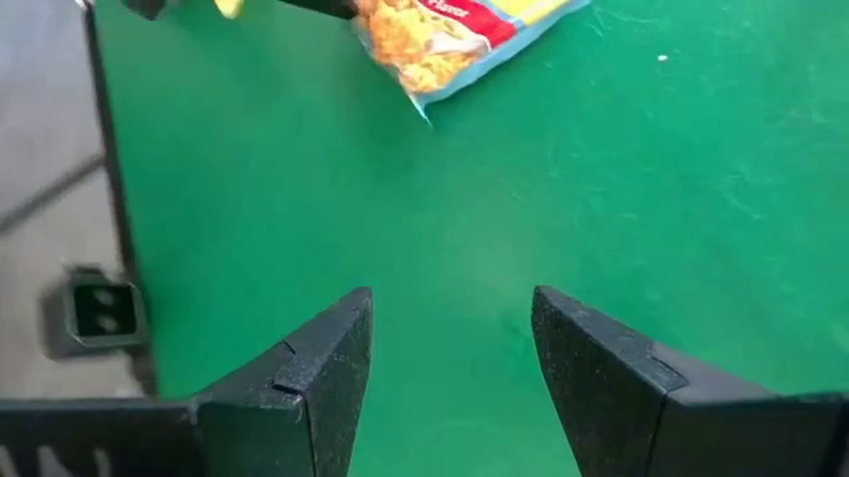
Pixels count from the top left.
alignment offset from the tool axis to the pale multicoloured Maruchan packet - 0.0 cm to the left, then 7.4 cm up
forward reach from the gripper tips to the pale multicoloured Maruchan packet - 15.3 cm
